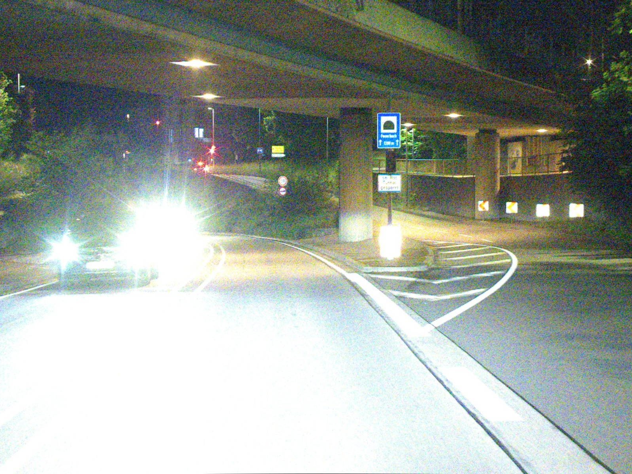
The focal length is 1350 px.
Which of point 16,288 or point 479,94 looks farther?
point 479,94

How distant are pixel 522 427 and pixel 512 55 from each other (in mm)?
43186

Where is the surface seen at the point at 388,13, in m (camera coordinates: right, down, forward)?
(1.98, -6.04, 36.78)

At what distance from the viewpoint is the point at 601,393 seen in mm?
10913

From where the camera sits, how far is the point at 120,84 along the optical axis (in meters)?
42.9

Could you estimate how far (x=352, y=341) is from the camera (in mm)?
15225

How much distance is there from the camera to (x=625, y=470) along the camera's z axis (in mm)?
7868

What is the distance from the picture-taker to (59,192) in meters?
44.2

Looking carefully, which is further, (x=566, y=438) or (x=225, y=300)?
(x=225, y=300)

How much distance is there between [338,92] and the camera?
1791 inches

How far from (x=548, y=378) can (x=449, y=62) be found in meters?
34.7

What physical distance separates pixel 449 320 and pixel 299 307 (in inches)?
129

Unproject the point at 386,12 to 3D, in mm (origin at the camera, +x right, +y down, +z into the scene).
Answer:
(1932, -6078, 36781)

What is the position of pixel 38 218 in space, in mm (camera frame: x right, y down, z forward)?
(-8771, -575, 42840)

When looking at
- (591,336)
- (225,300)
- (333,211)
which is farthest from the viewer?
(333,211)

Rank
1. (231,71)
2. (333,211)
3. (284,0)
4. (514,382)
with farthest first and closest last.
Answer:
1. (333,211)
2. (231,71)
3. (284,0)
4. (514,382)

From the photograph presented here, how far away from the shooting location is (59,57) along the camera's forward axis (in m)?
33.6

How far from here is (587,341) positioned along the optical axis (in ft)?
49.3

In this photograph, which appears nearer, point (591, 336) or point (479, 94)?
point (591, 336)

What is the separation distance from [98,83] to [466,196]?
127 feet

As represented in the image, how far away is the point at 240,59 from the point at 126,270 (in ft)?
23.8

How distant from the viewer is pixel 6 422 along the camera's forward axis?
31.7 ft

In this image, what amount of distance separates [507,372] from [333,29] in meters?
24.1
